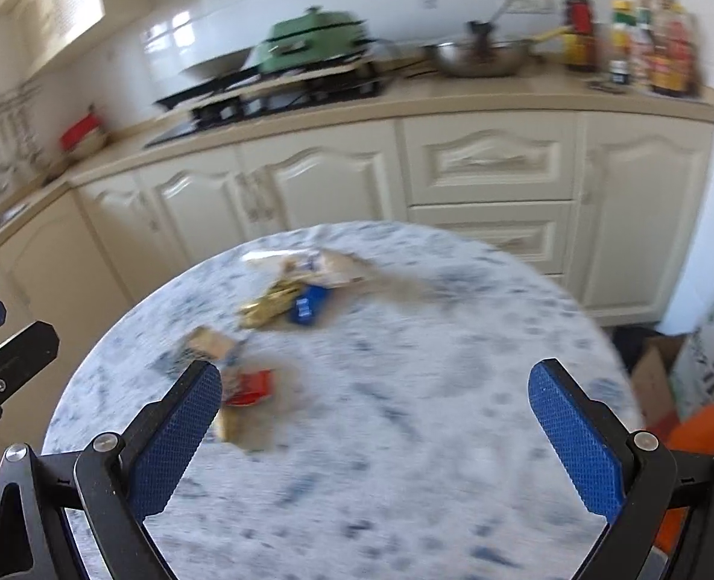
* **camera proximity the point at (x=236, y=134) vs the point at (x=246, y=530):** the point at (x=246, y=530)
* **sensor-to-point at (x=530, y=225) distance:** 0.833 m
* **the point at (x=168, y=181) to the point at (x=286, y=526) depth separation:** 0.765 m
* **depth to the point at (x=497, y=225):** 0.856 m
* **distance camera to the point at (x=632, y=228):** 0.765 m
